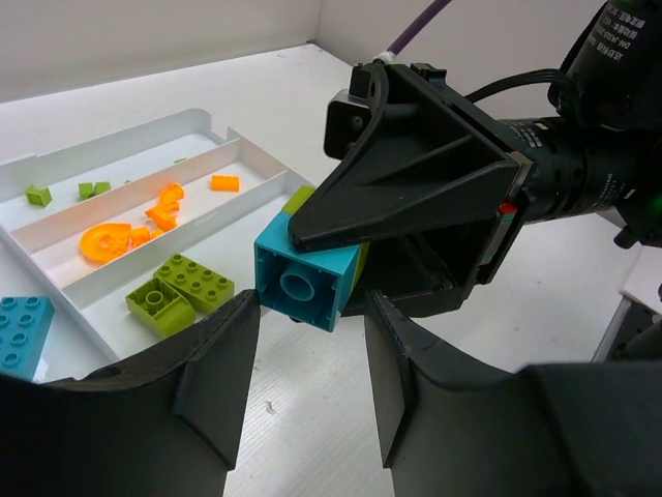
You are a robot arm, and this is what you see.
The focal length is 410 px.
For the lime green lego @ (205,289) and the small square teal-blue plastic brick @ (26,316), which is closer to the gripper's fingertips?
the lime green lego
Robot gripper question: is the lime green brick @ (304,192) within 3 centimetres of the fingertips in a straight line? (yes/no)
no
